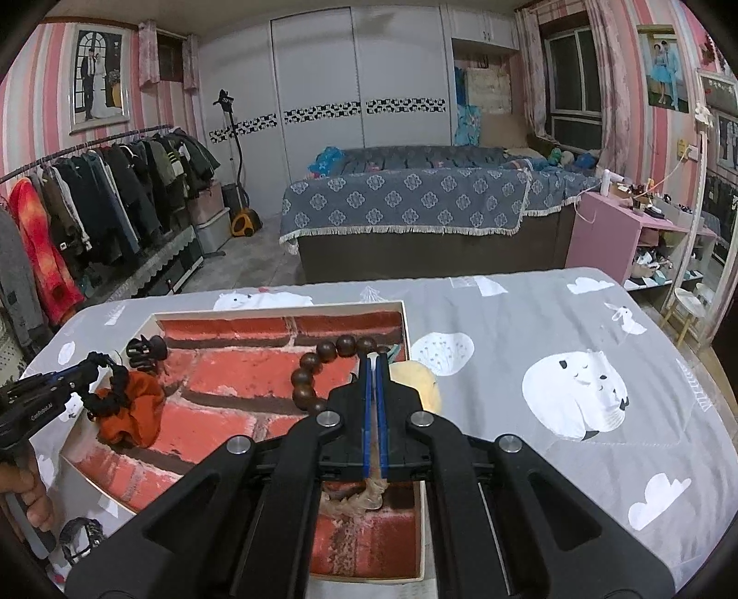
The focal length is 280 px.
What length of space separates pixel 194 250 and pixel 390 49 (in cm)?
293.8

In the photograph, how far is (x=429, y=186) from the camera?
127.1 centimetres

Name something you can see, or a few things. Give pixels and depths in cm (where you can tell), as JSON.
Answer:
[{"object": "orange scrunchie", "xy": [134, 406]}, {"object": "grey bench", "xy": [531, 323], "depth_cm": 26.4}]

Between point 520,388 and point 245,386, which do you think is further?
point 245,386

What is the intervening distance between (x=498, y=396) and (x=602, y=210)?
60.63 inches

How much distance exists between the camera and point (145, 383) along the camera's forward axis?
0.203 meters

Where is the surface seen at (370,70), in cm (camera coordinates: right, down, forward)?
(1.9, -244.8, 242.3)

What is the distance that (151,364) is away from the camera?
9.47 inches

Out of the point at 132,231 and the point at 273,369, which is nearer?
the point at 273,369

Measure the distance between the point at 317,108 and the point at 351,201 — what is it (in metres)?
2.183

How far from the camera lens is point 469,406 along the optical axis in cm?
19.7

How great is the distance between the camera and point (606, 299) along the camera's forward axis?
0.886 ft

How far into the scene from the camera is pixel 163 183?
1.533 meters

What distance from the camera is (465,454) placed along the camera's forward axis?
0.200ft

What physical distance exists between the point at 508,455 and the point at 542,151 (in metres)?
3.349

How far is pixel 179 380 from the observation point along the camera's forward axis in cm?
24.5

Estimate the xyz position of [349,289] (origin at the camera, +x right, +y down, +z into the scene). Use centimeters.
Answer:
(-2.4, -0.5, 36.5)

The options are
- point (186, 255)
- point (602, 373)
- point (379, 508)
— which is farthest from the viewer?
point (186, 255)
